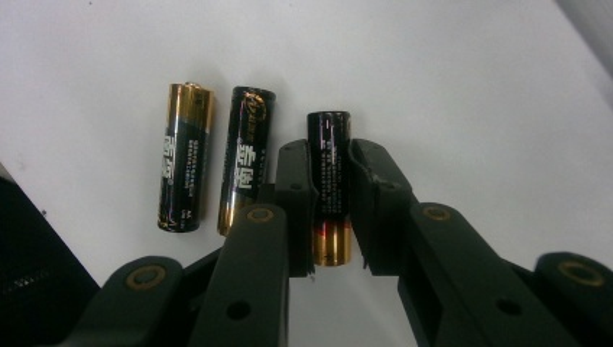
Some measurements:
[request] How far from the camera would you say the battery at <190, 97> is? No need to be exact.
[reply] It's roughly 10 centimetres from the lens.
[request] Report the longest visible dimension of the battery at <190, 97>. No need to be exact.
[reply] I'd put the battery at <190, 97> at 5 centimetres.
